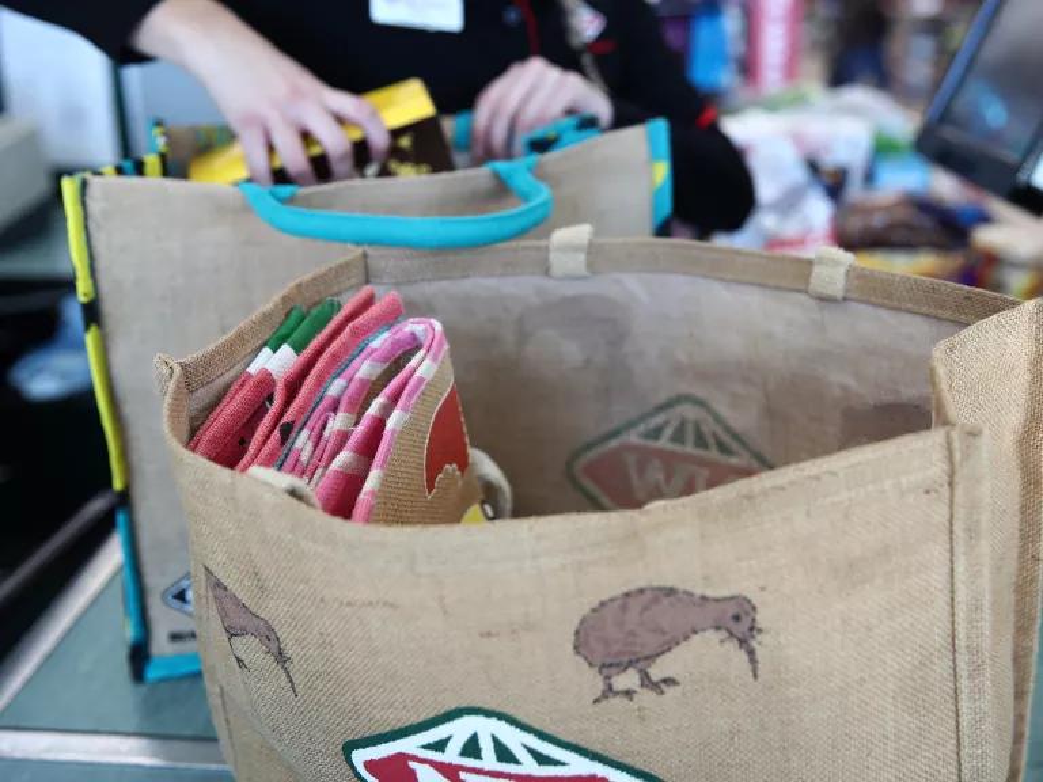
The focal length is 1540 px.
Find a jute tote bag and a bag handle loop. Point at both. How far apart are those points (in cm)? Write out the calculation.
Jute tote bag: pixel (246, 259), depth ≈ 105.5 cm
Bag handle loop: pixel (410, 226), depth ≈ 100.7 cm
Difference across the image ≈ 11.8 cm
Depth difference = 105.5 - 100.7 = 4.8 cm
Straight-line distance = √(difference across the image² + depth difference²) = √(11.8² + 4.8²) = 12.7 cm
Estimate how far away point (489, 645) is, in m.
0.774
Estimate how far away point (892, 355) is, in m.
0.973
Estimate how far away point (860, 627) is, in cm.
78.0
